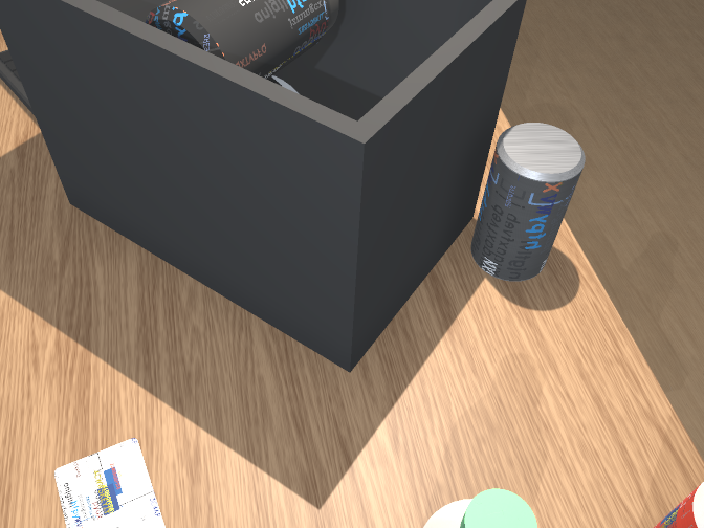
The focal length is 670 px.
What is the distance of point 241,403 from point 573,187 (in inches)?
11.40

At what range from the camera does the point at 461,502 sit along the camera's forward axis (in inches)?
12.71

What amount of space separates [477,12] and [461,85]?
8.0 centimetres

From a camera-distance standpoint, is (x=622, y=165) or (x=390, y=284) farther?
(x=622, y=165)

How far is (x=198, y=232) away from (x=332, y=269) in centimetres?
12.7

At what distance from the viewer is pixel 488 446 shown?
0.470 metres

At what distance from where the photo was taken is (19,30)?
1.521 feet

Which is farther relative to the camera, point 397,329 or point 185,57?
point 397,329

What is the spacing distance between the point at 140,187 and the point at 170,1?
140mm

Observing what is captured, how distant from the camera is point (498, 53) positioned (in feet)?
1.489

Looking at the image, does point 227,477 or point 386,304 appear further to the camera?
point 386,304

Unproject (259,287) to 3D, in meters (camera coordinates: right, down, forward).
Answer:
(-0.068, 0.017, 0.501)

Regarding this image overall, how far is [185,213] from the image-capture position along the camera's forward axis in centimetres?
49.3

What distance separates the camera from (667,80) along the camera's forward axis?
2.158 metres

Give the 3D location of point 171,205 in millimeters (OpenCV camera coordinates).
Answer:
(-132, -42, 499)

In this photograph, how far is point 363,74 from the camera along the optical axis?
0.565 metres

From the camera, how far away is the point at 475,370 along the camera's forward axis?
1.673 feet
